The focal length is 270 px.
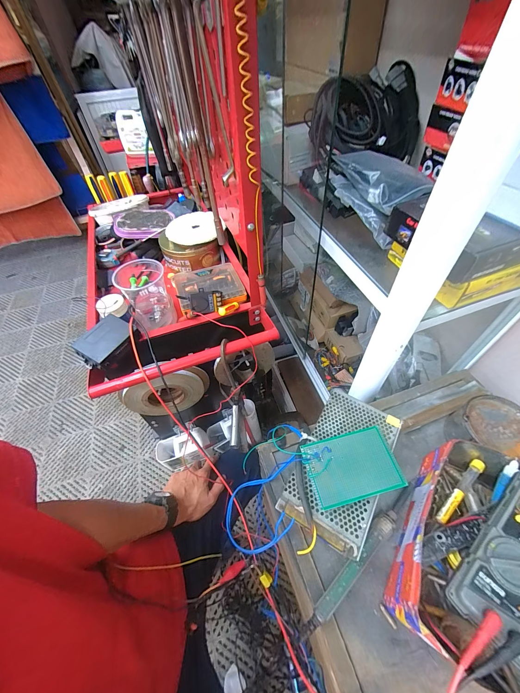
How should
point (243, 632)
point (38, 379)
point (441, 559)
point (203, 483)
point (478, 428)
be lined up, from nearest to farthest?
point (441, 559) → point (478, 428) → point (203, 483) → point (243, 632) → point (38, 379)

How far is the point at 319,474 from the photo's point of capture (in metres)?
0.36

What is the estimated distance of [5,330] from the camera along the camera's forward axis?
154.6cm

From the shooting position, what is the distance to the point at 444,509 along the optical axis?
0.35 m

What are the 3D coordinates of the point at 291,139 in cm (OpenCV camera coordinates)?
(7.3, -48.6, 63.2)

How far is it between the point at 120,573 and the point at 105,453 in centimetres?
83.1

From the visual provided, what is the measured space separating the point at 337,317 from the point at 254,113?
640mm

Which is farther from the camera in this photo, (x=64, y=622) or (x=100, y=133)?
(x=100, y=133)

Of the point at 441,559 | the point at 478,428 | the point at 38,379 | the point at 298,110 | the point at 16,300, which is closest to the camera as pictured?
the point at 441,559

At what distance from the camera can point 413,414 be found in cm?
48.3

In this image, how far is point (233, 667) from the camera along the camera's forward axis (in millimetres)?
748

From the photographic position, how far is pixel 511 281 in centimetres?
38.2

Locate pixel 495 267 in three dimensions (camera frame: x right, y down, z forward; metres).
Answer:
(0.300, -0.101, 0.342)

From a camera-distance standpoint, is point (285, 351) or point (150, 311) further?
point (285, 351)

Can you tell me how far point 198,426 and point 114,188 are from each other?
2.699 ft

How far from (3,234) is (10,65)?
0.96 meters

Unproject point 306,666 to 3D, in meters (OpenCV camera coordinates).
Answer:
(0.062, 0.431, 0.362)

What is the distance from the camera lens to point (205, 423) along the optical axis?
33.34 inches

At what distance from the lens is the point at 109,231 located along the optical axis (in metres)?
0.76

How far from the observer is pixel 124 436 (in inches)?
46.02

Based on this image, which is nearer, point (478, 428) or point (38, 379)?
point (478, 428)

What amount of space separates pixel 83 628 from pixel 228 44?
658 millimetres

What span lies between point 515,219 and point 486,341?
293 mm
